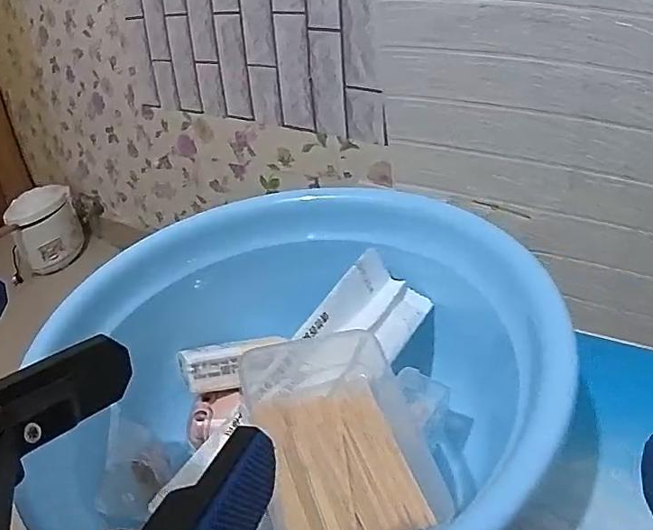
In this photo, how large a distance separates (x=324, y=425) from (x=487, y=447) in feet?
0.274

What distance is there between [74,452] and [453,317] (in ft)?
0.672

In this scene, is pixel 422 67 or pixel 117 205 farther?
pixel 117 205

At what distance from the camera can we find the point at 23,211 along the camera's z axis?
5.012 ft

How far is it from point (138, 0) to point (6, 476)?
117.6 centimetres

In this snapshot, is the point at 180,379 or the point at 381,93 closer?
the point at 180,379

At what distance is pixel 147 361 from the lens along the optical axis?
0.308m

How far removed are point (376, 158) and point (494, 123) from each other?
22.7 cm

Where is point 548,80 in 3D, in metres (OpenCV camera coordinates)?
(0.281, -0.246, 0.651)

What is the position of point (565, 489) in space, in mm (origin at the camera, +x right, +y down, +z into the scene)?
(115, 114, 239)

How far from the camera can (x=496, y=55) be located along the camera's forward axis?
0.675m

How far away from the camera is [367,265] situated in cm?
29.9

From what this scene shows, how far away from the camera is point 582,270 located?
0.777m

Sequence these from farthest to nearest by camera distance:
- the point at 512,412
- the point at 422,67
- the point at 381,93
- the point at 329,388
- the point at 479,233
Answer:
the point at 381,93, the point at 422,67, the point at 479,233, the point at 329,388, the point at 512,412

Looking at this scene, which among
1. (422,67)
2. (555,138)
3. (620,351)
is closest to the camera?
(620,351)

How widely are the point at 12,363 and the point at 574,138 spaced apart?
4.667 feet

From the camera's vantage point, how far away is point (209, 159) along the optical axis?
3.873 ft

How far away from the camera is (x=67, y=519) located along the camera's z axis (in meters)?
0.181

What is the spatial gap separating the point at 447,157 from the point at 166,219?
871 mm

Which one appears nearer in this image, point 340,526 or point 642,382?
point 340,526

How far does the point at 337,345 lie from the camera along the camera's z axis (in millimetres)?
262

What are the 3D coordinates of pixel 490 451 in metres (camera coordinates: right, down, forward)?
(0.074, 0.087, 0.238)

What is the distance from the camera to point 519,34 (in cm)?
63.9
